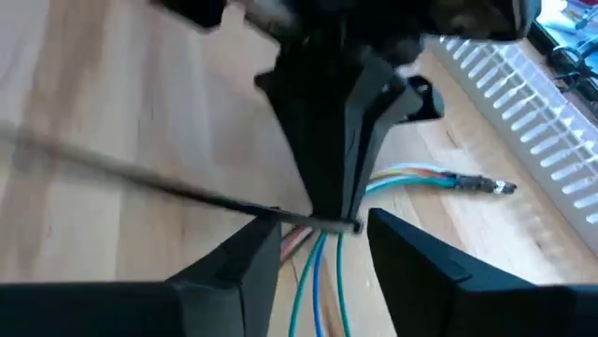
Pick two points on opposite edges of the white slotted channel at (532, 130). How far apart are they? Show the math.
True size ≈ 6.9 cm
Opposite edges: (511, 148), (568, 102)
Size in the image = √((568 - 511)² + (148 - 102)²) = 73 px
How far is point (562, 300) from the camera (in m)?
0.038
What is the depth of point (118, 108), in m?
0.171
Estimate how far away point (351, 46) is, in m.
0.119
